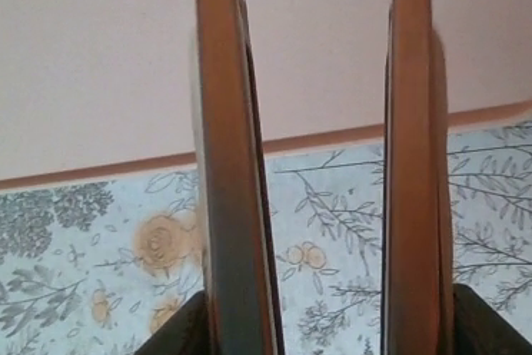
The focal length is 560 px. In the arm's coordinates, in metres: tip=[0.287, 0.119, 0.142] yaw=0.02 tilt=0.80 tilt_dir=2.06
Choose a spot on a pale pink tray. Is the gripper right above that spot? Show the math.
Pale pink tray: at (65, 78)
Spot straight below the gripper: (331, 313)
Offset right in the image ≈ -0.226 m
Offset up in the image ≈ 0.113 m
Image right, in the arm's axes = (cos(yaw), sin(yaw)) = (cos(0.02), sin(0.02)) = (1.000, 0.020)
Image up, in the arm's axes = (-sin(yaw), cos(yaw)) = (-0.020, 1.000)
Move = offset right × image right + offset up × image up = -0.226 × (1.000, 0.020) + 0.113 × (-0.020, 1.000) = (-0.228, 0.108) m
Target = tip + move = (0.287, 0.119) + (-0.228, 0.108) = (0.059, 0.227) m
Distance to move = √((-0.228)² + 0.108²) = 0.252 m
Lined up (within 0.02 m)? 0.252 ≥ 0.02, so no
